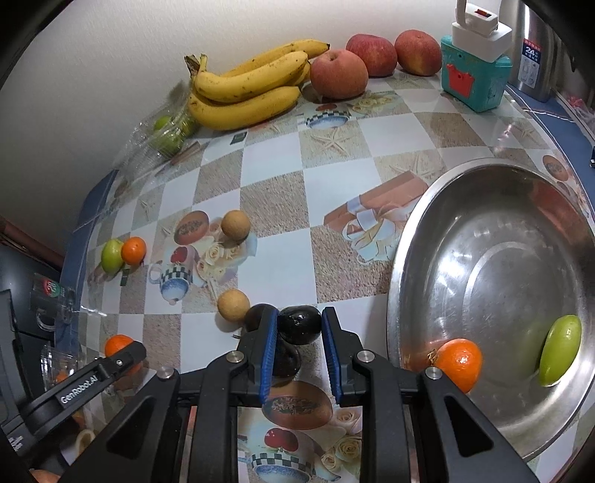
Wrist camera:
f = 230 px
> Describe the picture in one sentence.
A black robotic gripper reaches over a table with a checkered, patterned cover, where various fruits lie around and inside a large metal basin.
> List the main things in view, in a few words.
Bananas, apples, oranges, green fruit, dark and tan round items, metal basin, teal container, gripper
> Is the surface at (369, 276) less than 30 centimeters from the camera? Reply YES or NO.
YES
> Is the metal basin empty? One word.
No
